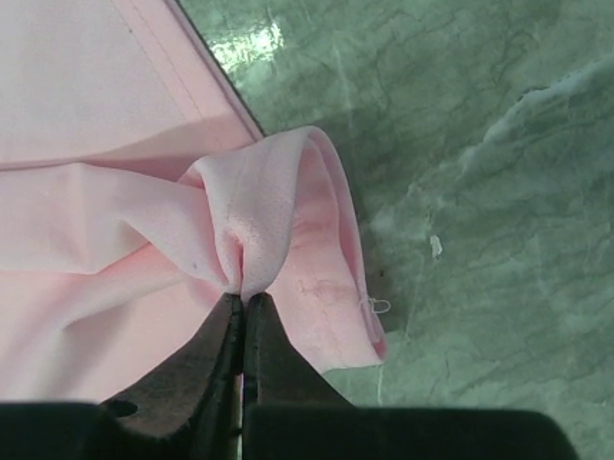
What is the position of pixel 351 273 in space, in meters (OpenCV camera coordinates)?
(0.015, 0.015, 0.197)

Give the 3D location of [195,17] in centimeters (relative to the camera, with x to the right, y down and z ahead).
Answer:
(-3.7, -7.1, 18.5)

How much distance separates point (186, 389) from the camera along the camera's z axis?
8.2 cm

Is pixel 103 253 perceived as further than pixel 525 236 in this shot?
Yes

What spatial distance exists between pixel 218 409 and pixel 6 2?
0.623 feet

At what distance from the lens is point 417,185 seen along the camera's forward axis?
189 mm

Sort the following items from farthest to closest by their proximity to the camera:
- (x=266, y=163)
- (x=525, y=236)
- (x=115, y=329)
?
(x=115, y=329) → (x=525, y=236) → (x=266, y=163)

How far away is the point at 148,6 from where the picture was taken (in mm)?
186

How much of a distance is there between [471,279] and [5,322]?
20.0 centimetres

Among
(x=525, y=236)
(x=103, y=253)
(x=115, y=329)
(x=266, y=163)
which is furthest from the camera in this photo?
(x=115, y=329)

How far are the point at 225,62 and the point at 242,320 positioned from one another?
10.2cm

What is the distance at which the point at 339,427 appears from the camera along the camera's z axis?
3.3 centimetres

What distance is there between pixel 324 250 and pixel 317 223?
0.010m

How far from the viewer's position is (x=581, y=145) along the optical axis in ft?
0.573

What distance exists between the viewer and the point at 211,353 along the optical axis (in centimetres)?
9.8

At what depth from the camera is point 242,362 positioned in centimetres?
10.3

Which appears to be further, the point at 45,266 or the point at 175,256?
the point at 45,266

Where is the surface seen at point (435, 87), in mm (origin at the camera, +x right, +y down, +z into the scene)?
(40, -44, 178)

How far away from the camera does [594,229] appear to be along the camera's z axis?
182 millimetres

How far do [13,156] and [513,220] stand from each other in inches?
7.45

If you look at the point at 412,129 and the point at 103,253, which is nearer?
the point at 412,129

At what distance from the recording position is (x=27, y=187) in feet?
0.707

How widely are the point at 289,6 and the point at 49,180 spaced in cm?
11.4
